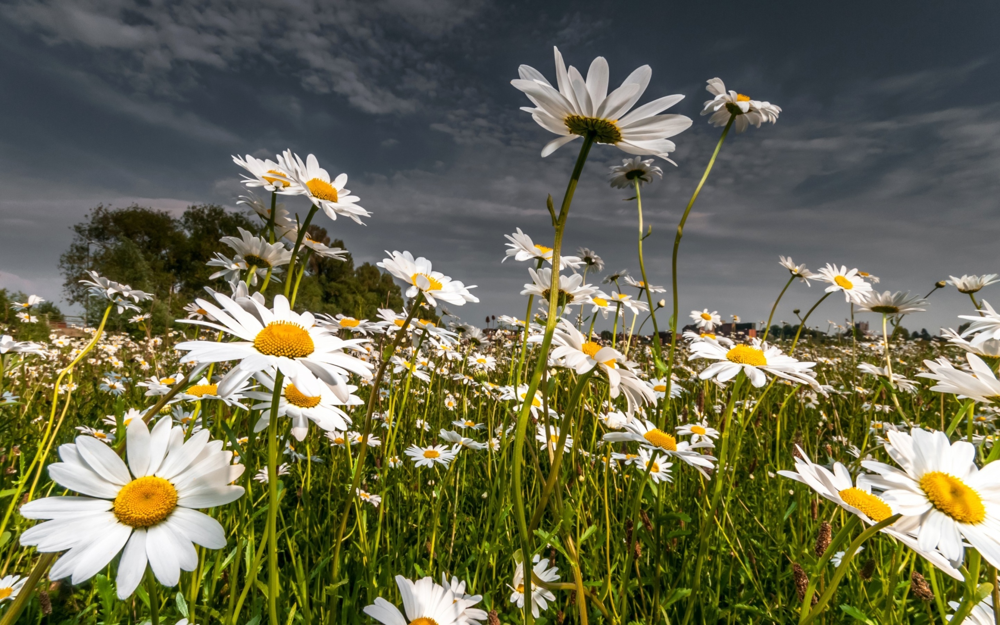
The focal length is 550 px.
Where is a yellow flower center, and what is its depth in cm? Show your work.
Pixel: (953, 497)
Endpoints: (923, 476), (985, 518)
Span in pixels = √((985 - 923)² + (518 - 476)²) = 75 px
True span ≈ 1.7 cm
Distance from the camera = focal length · true span / span in pixels = 550 · 1.7 / 75 = 12.5 cm
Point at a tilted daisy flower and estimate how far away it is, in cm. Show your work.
Pixel: (134, 505)
Endpoints: (22, 543), (242, 467)
Span in pixels = √((242 - 22)² + (543 - 467)²) = 233 px
True span ≈ 4.8 cm
Distance from the camera = focal length · true span / span in pixels = 550 · 4.8 / 233 = 11.3 cm
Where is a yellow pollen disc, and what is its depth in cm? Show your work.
Pixel: (145, 501)
Endpoints: (114, 512), (176, 490)
Span in pixels = √((176 - 114)² + (512 - 490)²) = 66 px
True span ≈ 1.4 cm
Distance from the camera = focal length · true span / span in pixels = 550 · 1.4 / 66 = 11.7 cm
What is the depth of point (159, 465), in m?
0.12
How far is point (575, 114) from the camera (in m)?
0.13
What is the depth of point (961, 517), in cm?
12.4
